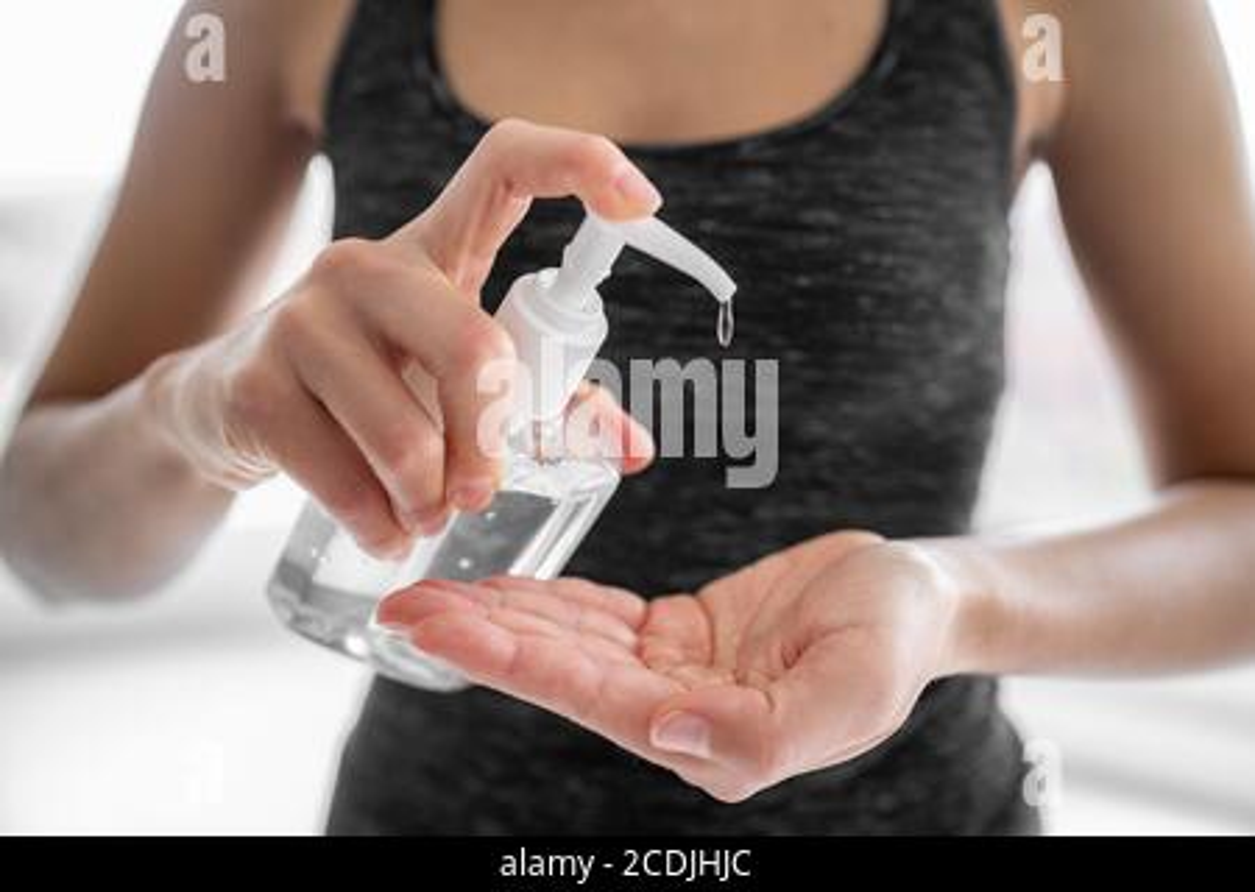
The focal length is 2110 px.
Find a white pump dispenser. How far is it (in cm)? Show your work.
Location: (531, 464)
Edges: (347, 653), (676, 235)
Size in the image = sqrt((676 - 347)^2 + (653 - 235)^2) = 532 px
Real size: about 13.5 cm
Depth = focal length * real size / size in the image = 2110 * 13.5 / 532 = 53.5 cm
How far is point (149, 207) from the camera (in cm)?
60.2
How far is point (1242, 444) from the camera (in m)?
0.591
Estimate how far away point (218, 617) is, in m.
0.702
